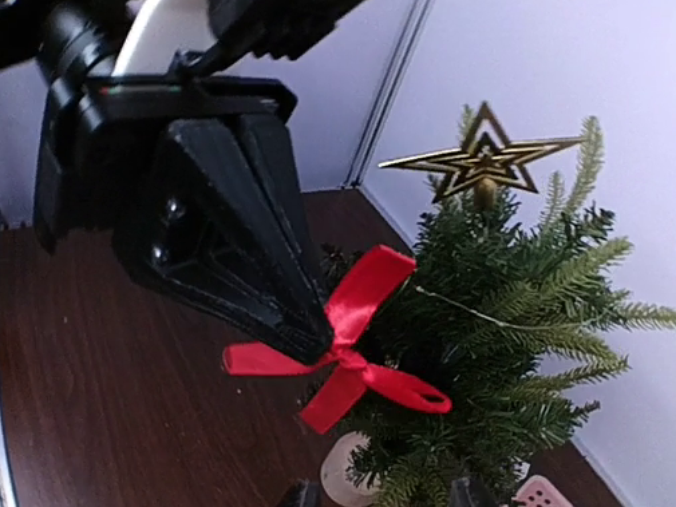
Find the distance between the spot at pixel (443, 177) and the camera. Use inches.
approx. 8.4 inches

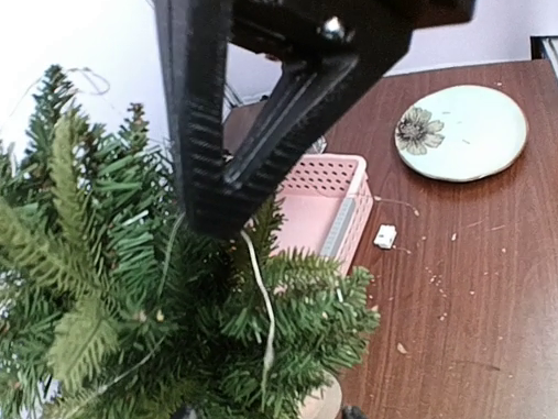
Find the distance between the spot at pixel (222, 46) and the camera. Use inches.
approx. 3.1 inches

